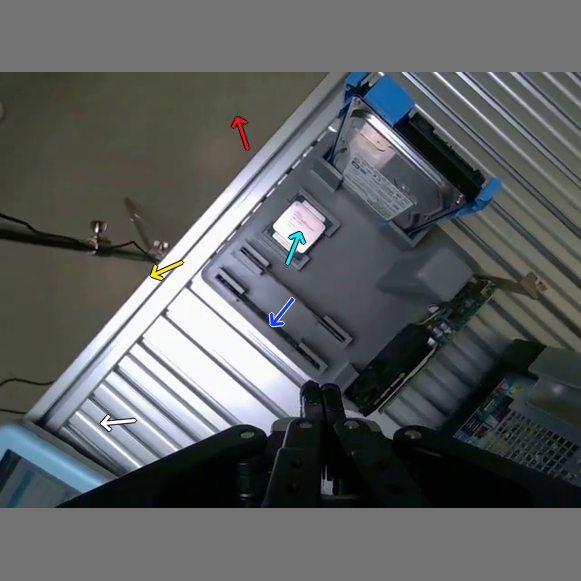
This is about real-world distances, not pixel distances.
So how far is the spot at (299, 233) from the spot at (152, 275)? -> Approximately 160 mm.
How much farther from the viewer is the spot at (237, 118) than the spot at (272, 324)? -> Looks like 821 mm.
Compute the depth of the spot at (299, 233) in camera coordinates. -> Its depth is about 355 mm.
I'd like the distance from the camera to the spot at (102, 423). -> Its depth is about 376 mm.
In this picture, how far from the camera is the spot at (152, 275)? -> Roughly 373 mm.
